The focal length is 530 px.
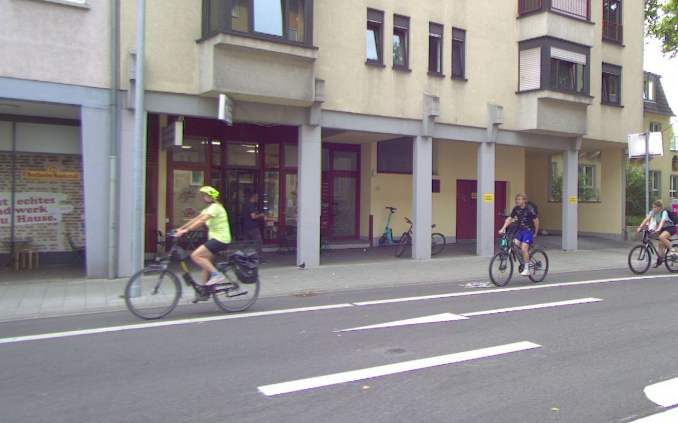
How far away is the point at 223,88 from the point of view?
39.1 ft

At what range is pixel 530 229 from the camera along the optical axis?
10.5m

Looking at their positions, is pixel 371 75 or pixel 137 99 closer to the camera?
pixel 137 99

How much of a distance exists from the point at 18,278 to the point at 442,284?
7805 millimetres

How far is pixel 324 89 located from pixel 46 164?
687cm

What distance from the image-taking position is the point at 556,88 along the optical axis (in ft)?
50.8

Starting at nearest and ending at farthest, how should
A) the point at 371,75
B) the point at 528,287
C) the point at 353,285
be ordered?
1. the point at 528,287
2. the point at 353,285
3. the point at 371,75

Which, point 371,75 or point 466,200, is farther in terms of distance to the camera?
point 466,200

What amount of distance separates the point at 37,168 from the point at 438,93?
1027 centimetres

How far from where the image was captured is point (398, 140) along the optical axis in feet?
58.4

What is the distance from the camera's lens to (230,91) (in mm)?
12289

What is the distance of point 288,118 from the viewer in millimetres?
13021

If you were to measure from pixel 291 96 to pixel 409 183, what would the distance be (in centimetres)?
673

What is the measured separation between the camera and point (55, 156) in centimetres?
1380

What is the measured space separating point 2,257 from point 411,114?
10.3 metres

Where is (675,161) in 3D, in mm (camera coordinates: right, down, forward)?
(25196, -3612, 37032)

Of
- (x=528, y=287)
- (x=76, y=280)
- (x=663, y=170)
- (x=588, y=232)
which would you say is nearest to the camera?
(x=528, y=287)

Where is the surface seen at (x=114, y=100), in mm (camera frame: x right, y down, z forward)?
(-4515, -2186, 11452)

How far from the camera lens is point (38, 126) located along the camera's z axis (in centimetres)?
1363

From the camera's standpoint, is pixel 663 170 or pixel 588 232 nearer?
pixel 588 232

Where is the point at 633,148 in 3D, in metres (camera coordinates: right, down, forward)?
(8.75, -1.79, 14.85)

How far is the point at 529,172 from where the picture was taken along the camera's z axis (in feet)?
79.9

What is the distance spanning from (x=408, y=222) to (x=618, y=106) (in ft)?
31.6
